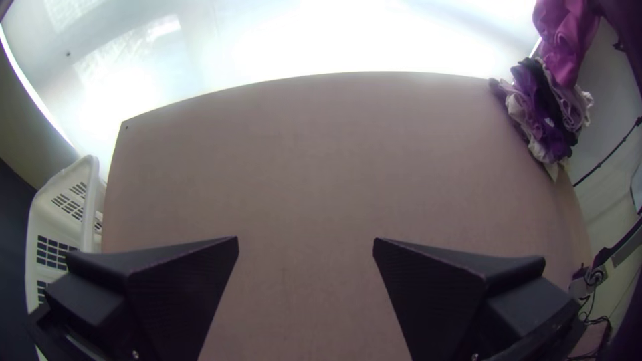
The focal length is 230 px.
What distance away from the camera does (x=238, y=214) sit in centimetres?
29.5

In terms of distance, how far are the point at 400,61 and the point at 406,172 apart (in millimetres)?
392

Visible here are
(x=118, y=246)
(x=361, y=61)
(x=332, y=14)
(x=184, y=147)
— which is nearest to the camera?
(x=118, y=246)

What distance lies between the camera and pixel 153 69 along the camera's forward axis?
42.3cm

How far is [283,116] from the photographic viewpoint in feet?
1.233

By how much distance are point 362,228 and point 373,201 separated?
0.145 ft

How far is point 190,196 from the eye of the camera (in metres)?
0.304

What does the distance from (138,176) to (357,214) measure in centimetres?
35.4

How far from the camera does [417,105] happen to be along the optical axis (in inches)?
16.08

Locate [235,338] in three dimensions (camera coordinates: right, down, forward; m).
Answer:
(-0.082, 0.184, 0.223)

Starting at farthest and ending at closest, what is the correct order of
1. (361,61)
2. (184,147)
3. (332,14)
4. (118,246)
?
(361,61), (332,14), (184,147), (118,246)

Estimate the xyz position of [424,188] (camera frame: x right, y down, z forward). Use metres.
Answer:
(0.185, 0.006, 0.322)

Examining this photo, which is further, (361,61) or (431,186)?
(361,61)

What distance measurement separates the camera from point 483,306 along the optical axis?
38 millimetres

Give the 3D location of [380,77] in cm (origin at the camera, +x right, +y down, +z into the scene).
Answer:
(16.4, -23.4, 44.4)

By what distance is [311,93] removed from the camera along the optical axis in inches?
15.97

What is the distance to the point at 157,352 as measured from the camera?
43 mm

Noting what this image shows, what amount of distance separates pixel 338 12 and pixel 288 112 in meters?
0.297

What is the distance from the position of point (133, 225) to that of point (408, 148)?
459 mm

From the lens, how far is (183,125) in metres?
0.365

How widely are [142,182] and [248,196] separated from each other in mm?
190

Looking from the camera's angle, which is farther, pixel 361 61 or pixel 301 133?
pixel 361 61

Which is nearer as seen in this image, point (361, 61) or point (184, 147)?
point (184, 147)
